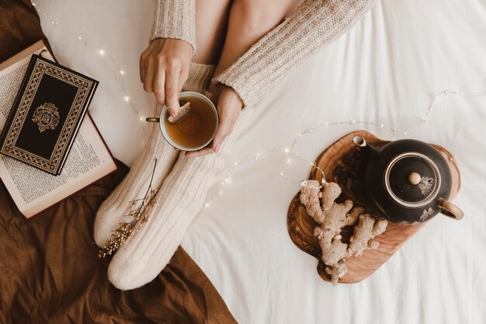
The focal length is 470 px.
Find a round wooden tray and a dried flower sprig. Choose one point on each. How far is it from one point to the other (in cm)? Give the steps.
Round wooden tray: at (351, 186), depth: about 81.9 cm
Dried flower sprig: at (131, 220), depth: about 85.6 cm
Difference in the image plane: about 39.5 cm
Depth difference = 85.6 - 81.9 = 3.7 cm
Straight-line distance = sqrt(difference in the image plane^2 + depth difference^2) = sqrt(39.5^2 + 3.7^2) = 39.7 cm
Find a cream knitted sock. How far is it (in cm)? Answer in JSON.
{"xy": [145, 167], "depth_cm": 84.8}
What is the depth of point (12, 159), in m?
0.860
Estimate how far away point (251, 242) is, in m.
0.858
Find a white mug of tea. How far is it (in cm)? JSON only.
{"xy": [190, 123], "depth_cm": 73.1}
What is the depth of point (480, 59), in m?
0.875
